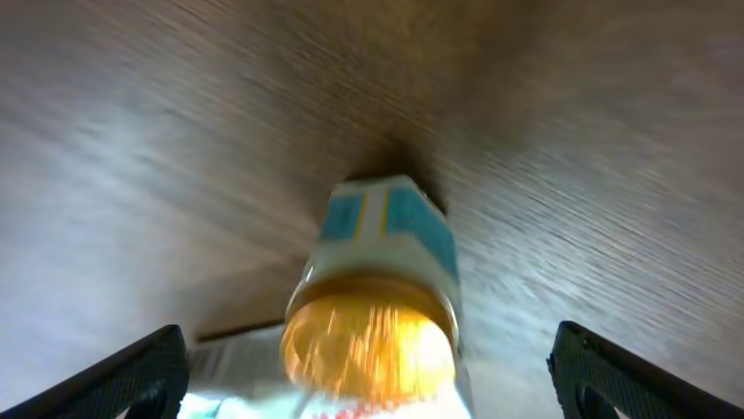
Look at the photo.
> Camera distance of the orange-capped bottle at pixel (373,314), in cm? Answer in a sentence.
The distance from the camera to the orange-capped bottle at pixel (373,314) comes out to 7.3 cm.
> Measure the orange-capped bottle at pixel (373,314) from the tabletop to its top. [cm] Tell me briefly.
The orange-capped bottle at pixel (373,314) stands 5.6 cm high.
